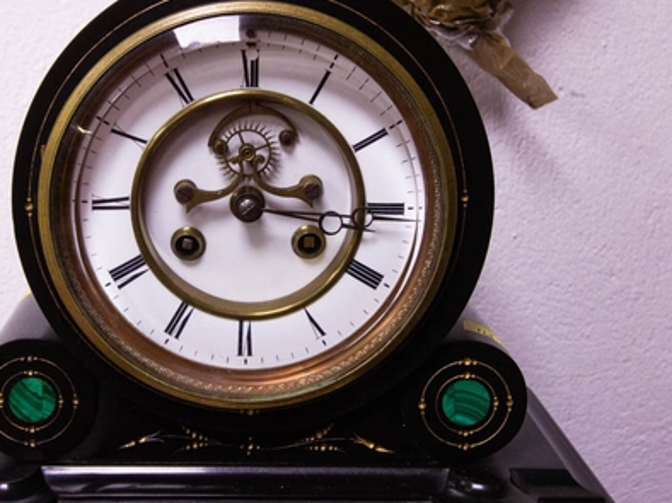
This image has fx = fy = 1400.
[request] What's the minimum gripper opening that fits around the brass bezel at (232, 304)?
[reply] Approximately 87mm.
